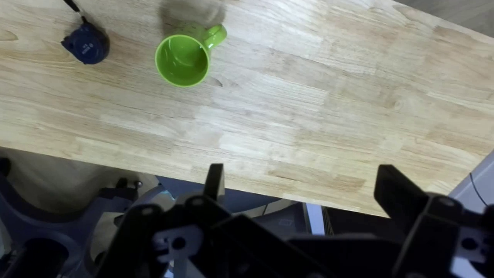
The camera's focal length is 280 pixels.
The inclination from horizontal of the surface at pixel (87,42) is 4°.
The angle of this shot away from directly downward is 35°.
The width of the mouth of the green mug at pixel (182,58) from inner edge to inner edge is 3.2 inches.
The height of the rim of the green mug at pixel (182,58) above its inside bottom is 3.3 inches.
